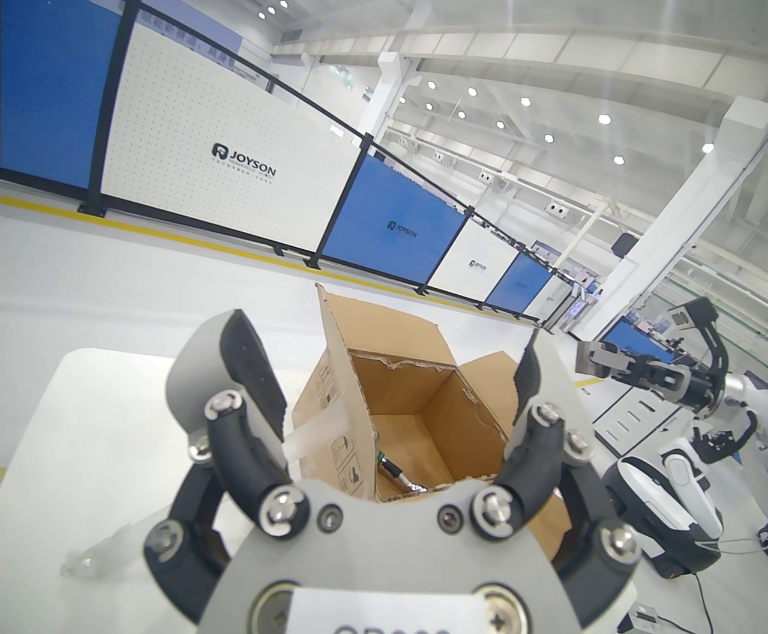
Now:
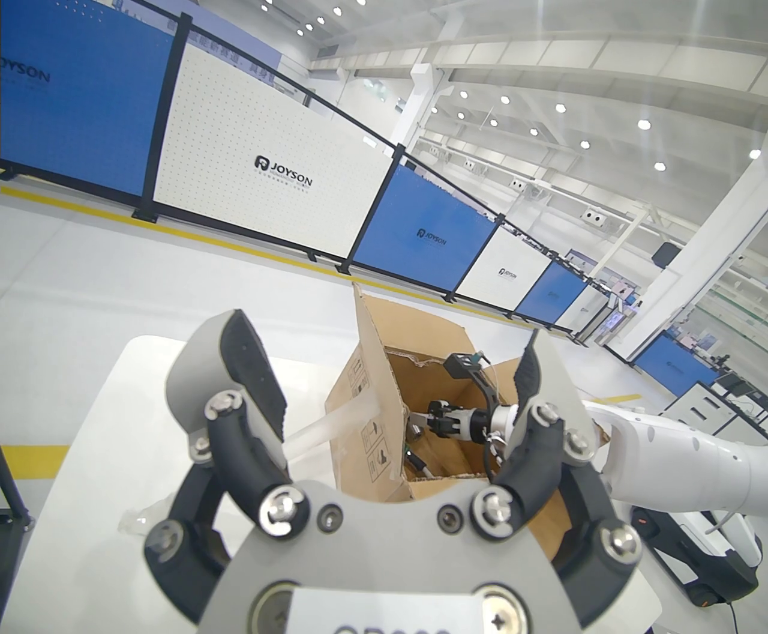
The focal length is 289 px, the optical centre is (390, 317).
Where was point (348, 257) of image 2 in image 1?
[317, 250]
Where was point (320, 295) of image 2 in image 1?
[288, 291]
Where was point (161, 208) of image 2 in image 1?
[110, 200]
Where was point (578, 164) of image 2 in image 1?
[542, 157]
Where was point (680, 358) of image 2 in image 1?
[637, 341]
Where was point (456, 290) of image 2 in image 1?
[428, 283]
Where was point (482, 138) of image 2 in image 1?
[450, 130]
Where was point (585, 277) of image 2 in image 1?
[550, 267]
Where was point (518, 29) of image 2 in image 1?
[484, 20]
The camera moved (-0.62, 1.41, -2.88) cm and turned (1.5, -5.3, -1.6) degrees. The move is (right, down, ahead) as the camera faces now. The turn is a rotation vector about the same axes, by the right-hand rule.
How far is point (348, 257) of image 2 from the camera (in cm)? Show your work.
In image 1: (317, 250)
Lens distortion: small
Corrected for the turn = (317, 250) rotated by (-1.5, 5.3, 1.6) degrees = (347, 257)
Parallax in x = 347 - 348 = -1 px, too small to triangulate
Estimated depth ≈ 265.4 cm
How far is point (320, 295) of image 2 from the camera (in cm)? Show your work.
In image 1: (288, 291)
Lens distortion: small
Corrected for the turn = (288, 291) rotated by (-1.5, 5.3, 1.6) degrees = (318, 297)
Parallax in x = 318 - 320 = -2 px, too small to triangulate
Estimated depth ≈ 215.0 cm
